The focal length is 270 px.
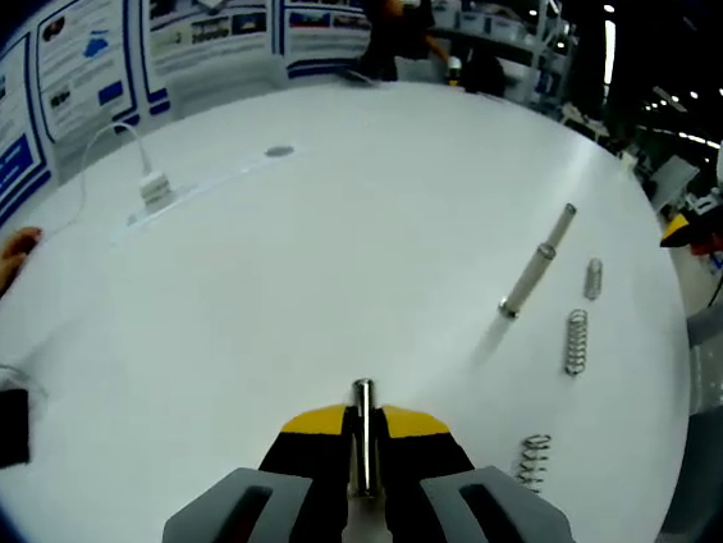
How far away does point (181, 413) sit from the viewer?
110 mm

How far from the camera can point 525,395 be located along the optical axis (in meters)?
0.127

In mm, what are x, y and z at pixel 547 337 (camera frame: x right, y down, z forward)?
(130, 45, 154)

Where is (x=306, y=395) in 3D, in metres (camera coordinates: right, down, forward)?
(-0.028, 0.063, 0.127)

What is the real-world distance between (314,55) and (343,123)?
1968 mm

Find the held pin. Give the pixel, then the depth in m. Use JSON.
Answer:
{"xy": [362, 406], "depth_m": 0.114}

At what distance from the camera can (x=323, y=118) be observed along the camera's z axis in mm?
466

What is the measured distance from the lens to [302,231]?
215 millimetres

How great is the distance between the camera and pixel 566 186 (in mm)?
350

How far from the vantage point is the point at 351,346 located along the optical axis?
0.148 metres

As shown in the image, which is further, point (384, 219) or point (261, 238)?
point (384, 219)

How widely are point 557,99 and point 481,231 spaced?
409.8 centimetres

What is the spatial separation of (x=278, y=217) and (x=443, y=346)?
17.1 cm

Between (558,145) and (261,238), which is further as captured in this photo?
(558,145)

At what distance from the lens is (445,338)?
0.505 ft

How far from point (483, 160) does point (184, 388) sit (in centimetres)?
44.0

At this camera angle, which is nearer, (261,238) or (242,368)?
(242,368)

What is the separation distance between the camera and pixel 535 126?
732 mm
